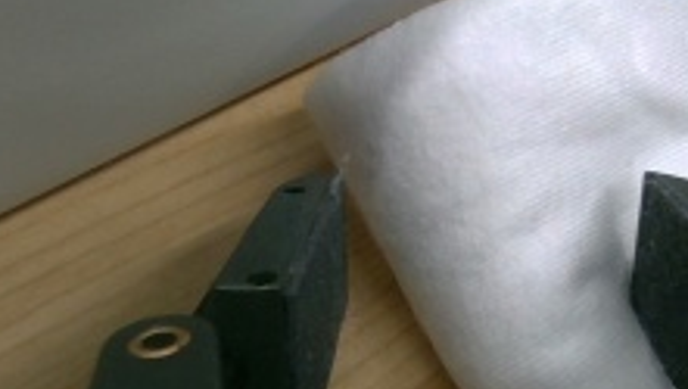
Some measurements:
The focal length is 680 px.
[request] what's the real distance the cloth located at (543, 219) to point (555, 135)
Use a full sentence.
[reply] The direct distance between the cloth located at (543, 219) and point (555, 135) works out to 17 mm.
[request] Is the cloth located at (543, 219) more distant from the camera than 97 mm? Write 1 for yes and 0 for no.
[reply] 1
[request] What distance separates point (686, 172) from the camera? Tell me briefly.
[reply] In camera coordinates, point (686, 172) has a depth of 152 mm.
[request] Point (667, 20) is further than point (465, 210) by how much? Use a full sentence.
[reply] The depth offset of point (667, 20) relative to point (465, 210) is 36 mm.
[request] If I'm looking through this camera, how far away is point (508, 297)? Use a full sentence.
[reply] From the look of it, point (508, 297) is 117 mm from the camera.
